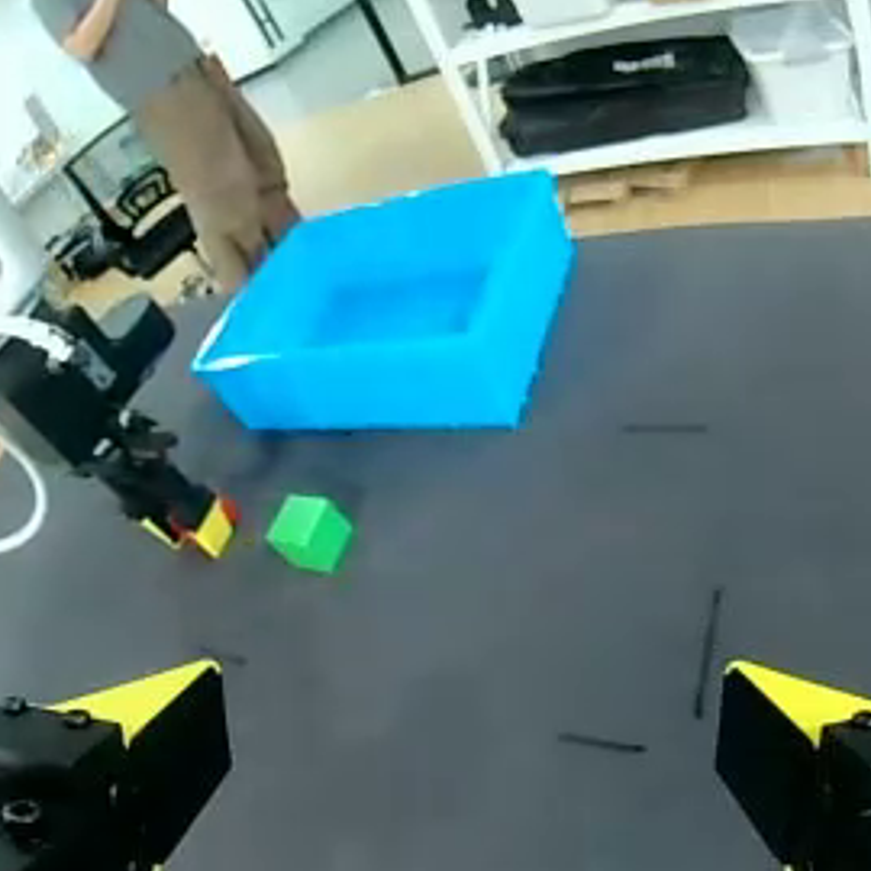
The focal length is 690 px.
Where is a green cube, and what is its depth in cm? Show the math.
Position in the image: (308, 537)
Edge pixels: (293, 567), (328, 497)
Apparent size = sqrt((328 - 293)^2 + (567 - 497)^2) = 78 px
True size ≈ 4.3 cm
Depth = focal length * true size / apparent size = 690 * 4.3 / 78 = 38.0 cm
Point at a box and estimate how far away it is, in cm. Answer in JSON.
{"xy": [385, 314], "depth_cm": 51.0}
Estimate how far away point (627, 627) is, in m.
0.283
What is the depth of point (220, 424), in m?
0.511
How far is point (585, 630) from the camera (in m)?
0.290
